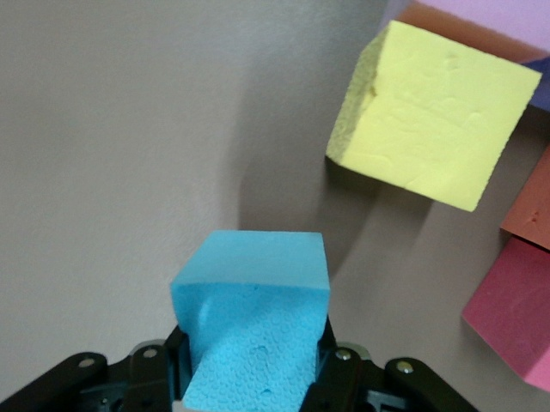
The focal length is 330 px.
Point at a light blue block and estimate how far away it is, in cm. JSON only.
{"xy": [251, 291], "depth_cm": 12.0}
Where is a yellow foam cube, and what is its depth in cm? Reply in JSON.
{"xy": [434, 106], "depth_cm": 13.1}
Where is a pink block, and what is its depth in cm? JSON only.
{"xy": [507, 309], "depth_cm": 18.4}
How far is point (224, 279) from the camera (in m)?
0.123
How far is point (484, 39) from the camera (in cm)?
13.2
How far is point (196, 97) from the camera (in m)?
0.191
